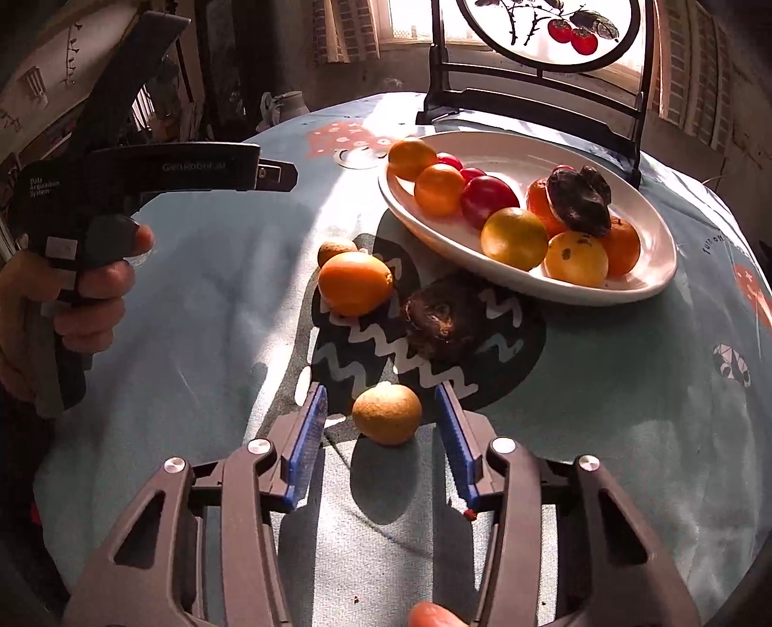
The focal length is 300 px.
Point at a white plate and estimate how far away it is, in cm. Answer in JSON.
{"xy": [516, 159], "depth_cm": 26.9}
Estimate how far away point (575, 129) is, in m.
0.319
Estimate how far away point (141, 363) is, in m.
0.154
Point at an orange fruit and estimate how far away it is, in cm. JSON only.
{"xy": [355, 281], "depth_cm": 14.7}
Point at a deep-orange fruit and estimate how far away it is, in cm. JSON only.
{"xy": [623, 242], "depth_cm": 13.8}
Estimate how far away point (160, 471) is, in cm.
5.7
